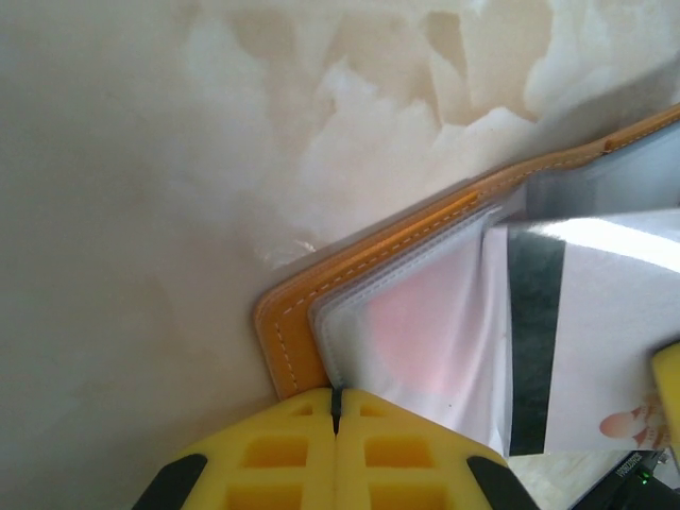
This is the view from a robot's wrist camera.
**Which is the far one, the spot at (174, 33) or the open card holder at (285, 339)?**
The open card holder at (285, 339).

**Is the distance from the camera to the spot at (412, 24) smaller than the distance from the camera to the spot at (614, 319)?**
Yes.

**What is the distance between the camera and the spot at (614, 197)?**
110 mm.

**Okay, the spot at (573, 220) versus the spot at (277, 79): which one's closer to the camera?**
The spot at (277, 79).

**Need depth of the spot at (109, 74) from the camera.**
50 mm.

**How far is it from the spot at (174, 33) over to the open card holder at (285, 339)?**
52 mm.

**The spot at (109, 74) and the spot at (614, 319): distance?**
118 mm.

